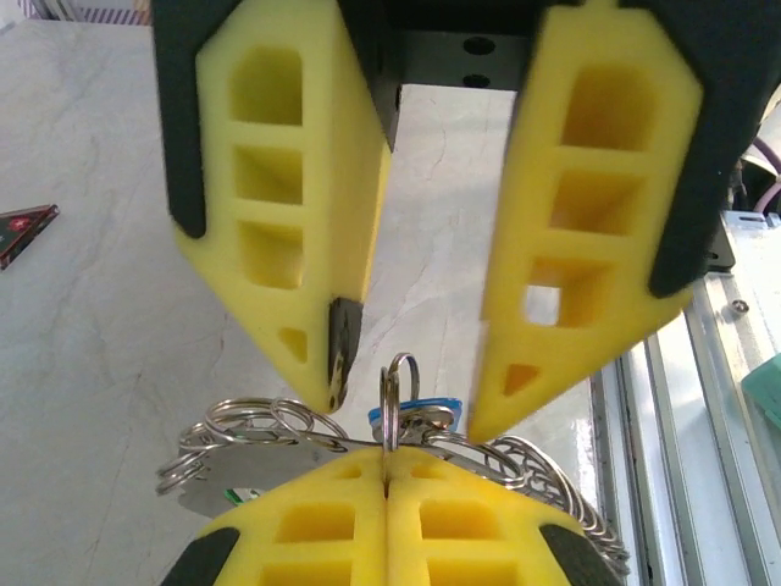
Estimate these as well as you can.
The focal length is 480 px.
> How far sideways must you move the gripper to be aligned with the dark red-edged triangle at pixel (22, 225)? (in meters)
0.290 to the left
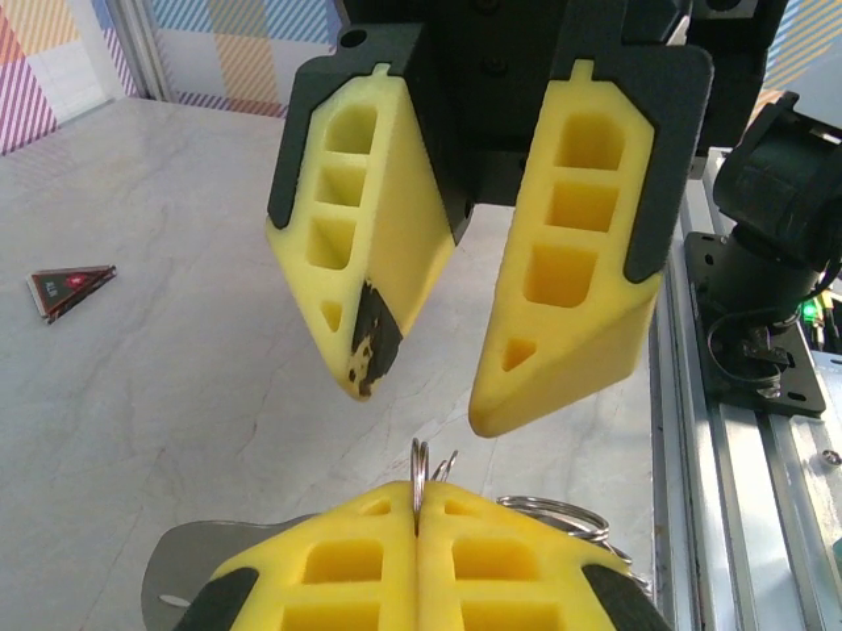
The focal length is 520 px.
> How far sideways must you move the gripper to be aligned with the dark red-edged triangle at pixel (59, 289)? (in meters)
0.277 to the left
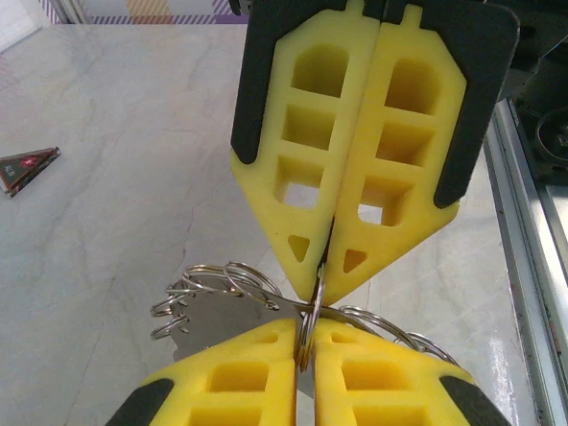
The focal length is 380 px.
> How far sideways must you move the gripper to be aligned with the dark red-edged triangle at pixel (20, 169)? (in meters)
0.278 to the left
